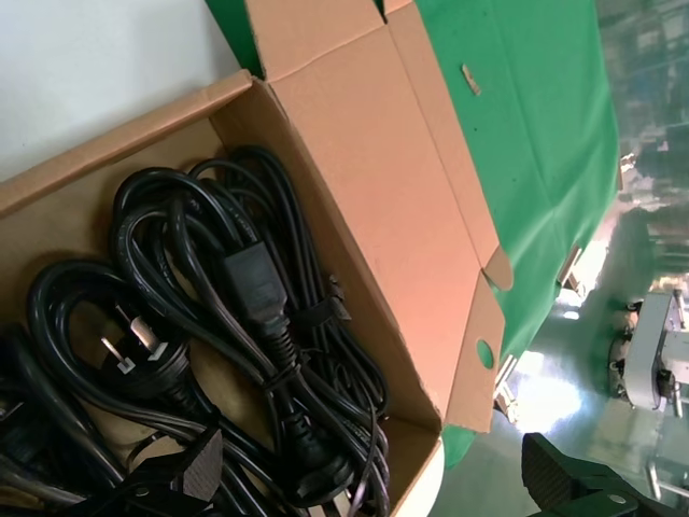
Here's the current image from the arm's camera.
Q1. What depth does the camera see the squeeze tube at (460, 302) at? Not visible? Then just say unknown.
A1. unknown

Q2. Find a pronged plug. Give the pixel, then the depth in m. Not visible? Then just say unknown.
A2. (135, 349), 0.17 metres

